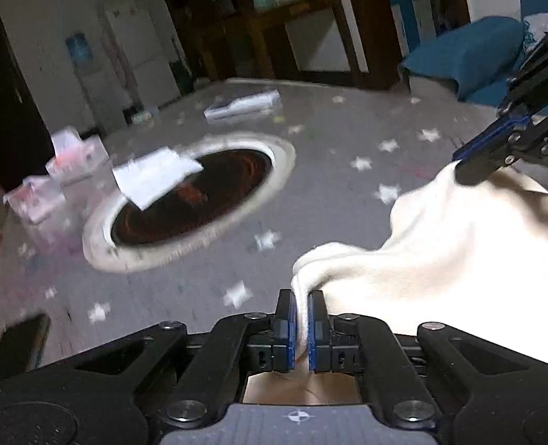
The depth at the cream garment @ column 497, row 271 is 17.7 centimetres.
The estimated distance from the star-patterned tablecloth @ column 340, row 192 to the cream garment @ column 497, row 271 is 22.2 centimetres.
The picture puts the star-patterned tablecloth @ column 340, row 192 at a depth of 38.6 centimetres.
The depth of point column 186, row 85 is 448.6 centimetres.
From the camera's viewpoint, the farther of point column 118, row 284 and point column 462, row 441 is point column 118, row 284.
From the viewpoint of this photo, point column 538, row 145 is 17.0 centimetres away.
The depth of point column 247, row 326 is 10.4 centimetres.
